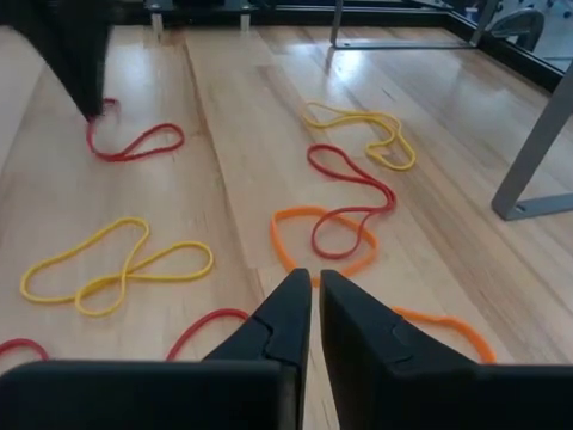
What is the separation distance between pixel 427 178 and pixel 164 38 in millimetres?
339

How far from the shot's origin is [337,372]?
0.267 feet

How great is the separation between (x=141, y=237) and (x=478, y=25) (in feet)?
1.718

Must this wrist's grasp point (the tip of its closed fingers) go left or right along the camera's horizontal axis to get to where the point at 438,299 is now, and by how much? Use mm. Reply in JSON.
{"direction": "right", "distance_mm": 71}

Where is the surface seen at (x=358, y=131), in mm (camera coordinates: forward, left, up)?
(326, -61, 70)

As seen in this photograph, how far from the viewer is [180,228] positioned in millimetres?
223

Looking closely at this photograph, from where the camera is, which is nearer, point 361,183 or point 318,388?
point 318,388

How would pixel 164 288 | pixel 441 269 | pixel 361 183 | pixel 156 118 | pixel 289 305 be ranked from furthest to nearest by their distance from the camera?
1. pixel 156 118
2. pixel 361 183
3. pixel 441 269
4. pixel 164 288
5. pixel 289 305

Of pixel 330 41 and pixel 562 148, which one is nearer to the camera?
pixel 562 148

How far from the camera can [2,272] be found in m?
0.189

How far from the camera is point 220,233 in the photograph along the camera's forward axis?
0.734 ft

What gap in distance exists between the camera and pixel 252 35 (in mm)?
477

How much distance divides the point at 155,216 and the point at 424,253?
16.0 cm

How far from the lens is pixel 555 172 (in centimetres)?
31.0

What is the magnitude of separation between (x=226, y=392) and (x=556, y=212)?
1.005 ft

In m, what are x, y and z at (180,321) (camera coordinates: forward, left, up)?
(0.179, 0.049, -0.050)

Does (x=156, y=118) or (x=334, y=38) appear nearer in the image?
(x=156, y=118)

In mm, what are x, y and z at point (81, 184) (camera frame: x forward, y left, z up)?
(243, 130, 19)

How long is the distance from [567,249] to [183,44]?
1.341 ft

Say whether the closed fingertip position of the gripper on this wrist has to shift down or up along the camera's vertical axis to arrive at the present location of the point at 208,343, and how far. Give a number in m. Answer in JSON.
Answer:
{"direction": "down", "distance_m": 0.038}

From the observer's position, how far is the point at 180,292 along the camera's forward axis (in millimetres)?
191

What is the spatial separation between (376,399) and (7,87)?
392mm

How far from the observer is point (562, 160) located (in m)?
0.325

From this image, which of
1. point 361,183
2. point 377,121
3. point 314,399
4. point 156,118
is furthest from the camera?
point 377,121

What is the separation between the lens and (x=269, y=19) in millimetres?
508

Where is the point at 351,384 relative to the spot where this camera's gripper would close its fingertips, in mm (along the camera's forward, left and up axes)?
(-37, -3, -12)

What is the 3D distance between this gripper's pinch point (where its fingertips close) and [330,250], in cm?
11.5
